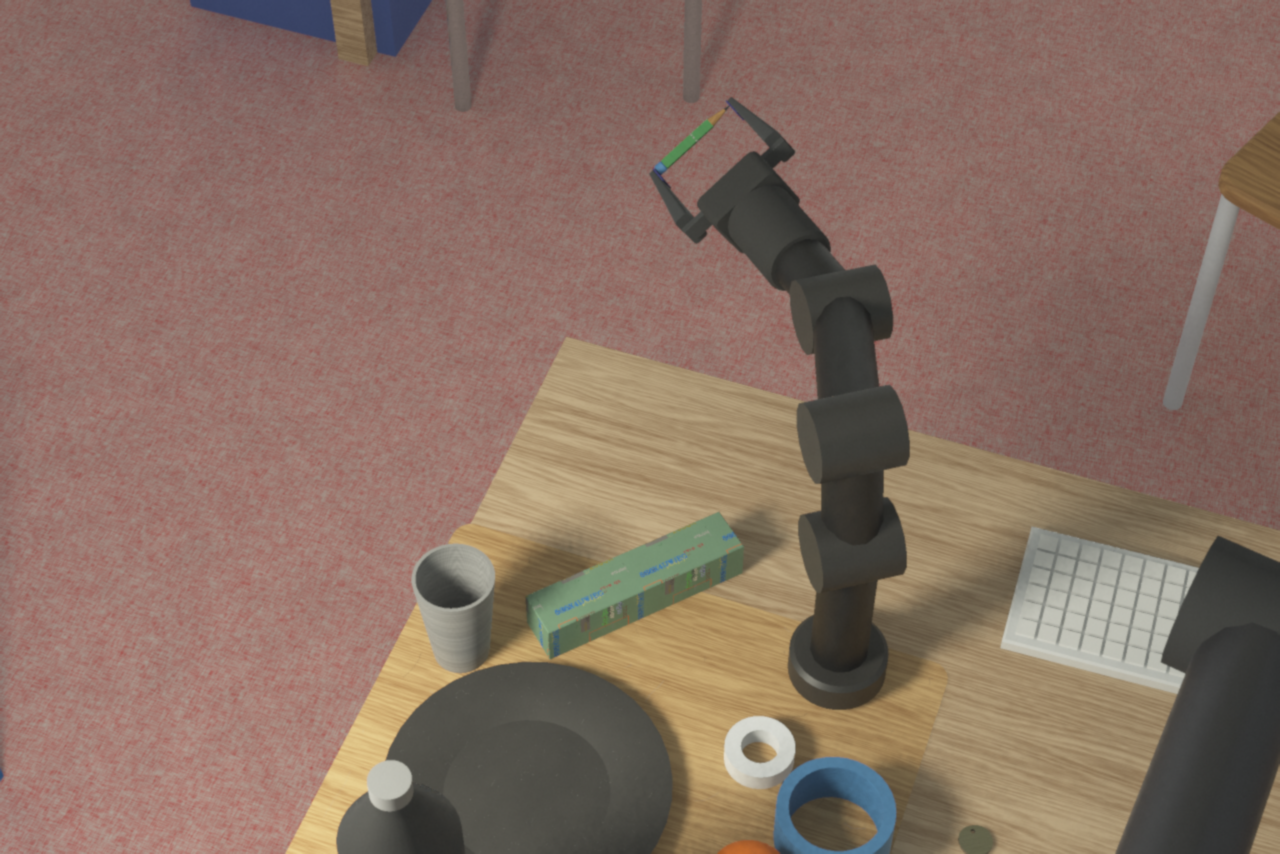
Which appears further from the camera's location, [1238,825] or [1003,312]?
[1003,312]

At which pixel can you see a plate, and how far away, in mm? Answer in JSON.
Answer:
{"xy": [541, 761], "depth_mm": 1837}

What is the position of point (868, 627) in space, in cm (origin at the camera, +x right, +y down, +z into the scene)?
(18.9, 16.6, 182.2)

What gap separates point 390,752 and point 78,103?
7.020 feet

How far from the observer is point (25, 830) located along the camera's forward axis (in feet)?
9.222

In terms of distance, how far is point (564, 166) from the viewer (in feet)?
11.728

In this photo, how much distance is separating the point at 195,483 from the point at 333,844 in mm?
1449

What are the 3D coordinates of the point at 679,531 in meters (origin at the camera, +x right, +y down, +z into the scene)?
(0.035, 0.092, 1.940)

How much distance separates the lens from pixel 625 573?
1.912 metres

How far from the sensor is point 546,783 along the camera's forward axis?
1.824 meters

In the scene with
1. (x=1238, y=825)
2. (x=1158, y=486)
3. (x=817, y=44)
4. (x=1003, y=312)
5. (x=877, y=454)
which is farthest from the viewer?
(x=817, y=44)

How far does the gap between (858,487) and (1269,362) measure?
1.802 metres

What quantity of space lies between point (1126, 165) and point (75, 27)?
1.794 m

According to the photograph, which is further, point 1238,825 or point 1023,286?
point 1023,286

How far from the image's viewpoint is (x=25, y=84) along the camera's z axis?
145.72 inches

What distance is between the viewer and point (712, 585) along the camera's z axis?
195.1 cm

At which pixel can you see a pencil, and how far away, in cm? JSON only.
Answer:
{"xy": [688, 142], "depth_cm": 202.0}

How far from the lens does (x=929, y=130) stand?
362.7 cm

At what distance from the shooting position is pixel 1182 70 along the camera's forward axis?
12.200 ft
